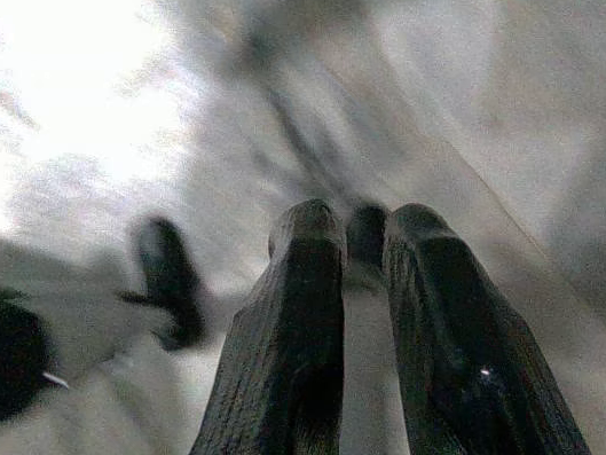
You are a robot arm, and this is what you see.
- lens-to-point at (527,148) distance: 23.7 inches
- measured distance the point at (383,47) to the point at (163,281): 17.5 inches
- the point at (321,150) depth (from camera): 24.8 inches
